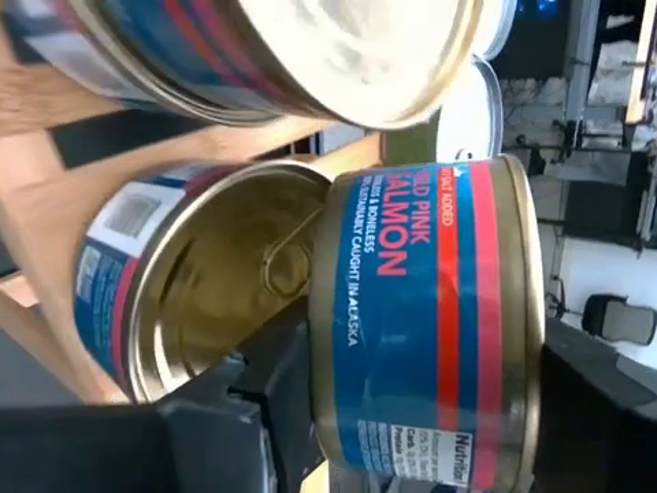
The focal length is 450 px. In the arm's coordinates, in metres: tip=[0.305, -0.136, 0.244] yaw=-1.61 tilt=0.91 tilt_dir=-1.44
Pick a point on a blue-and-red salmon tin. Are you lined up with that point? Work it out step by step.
Blue-and-red salmon tin: at (430, 274)
Where the gripper would land if lowered vertically: (200, 264)
Offset right in the picture ≈ -0.015 m (as if seen from straight overhead; perspective puts the point's pixel right of the landing spot)
Offset up in the picture ≈ 0.018 m (as if seen from straight overhead; perspective puts the point's pixel below the landing spot)
Picture right, in the arm's axes = (cos(yaw), sin(yaw)) = (cos(-1.61), sin(-1.61)) = (-0.039, -0.999)
Picture up, in the arm's axes = (-sin(yaw), cos(yaw)) = (0.999, -0.039)
Move = offset right * picture right + offset up * picture up = -0.015 * (-0.039, -0.999) + 0.018 * (0.999, -0.039) = (0.019, 0.014) m
New position = tip + move = (0.305, -0.136) + (0.019, 0.014) = (0.324, -0.122) m
Distance to move = sqrt(0.019^2 + 0.014^2) = 0.024 m
Lined up (within 0.02 m)? 0.024 >= 0.02, so no
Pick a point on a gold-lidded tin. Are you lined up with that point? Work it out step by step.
Gold-lidded tin: at (219, 274)
Where the gripper would land if lowered vertically: (200, 264)
Offset right in the picture ≈ -0.022 m (as if seen from straight overhead; perspective puts the point's pixel right of the landing spot)
Offset up in the picture ≈ 0.009 m (as if seen from straight overhead; perspective puts the point's pixel below the landing spot)
Picture right, in the arm's axes = (cos(yaw), sin(yaw)) = (cos(-1.61), sin(-1.61)) = (-0.039, -0.999)
Picture up, in the arm's axes = (-sin(yaw), cos(yaw)) = (0.999, -0.039)
Move = offset right * picture right + offset up * picture up = -0.022 * (-0.039, -0.999) + 0.009 * (0.999, -0.039) = (0.010, 0.022) m
New position = tip + move = (0.305, -0.136) + (0.010, 0.022) = (0.315, -0.114) m
Distance to move = sqrt(0.010^2 + 0.022^2) = 0.024 m
Lined up (within 0.02 m)? 0.024 >= 0.02, so no
